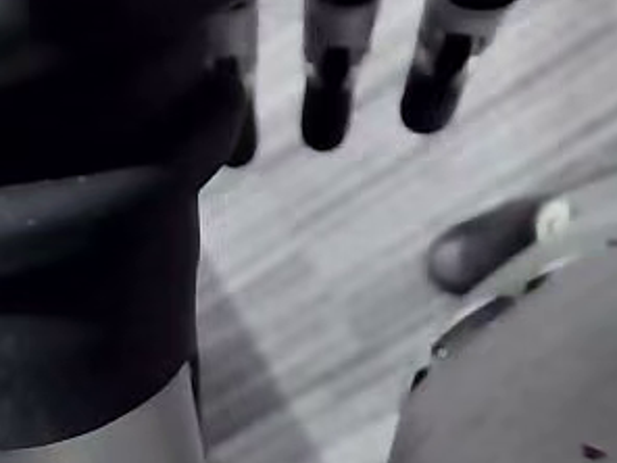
Looking at the point at (501, 368) and the point at (461, 453), what sits nearer the lens is the point at (461, 453).
Along the camera's viewing axis, the point at (457, 441) is 12.7 cm out.
The estimated distance from the point at (403, 320) to the point at (461, 453) is 46.6 cm.
In this photo, of the point at (432, 282) and the point at (71, 349), the more distant one is the point at (432, 282).
Compared with the point at (44, 443), the point at (403, 320) is farther from the lens by 51.2 cm.
Taking depth into account, the point at (44, 443) and the point at (432, 282) are 52.9 cm apart.
The Euclidean distance from the point at (71, 349) to the point at (501, 368) measures 11.2 cm.
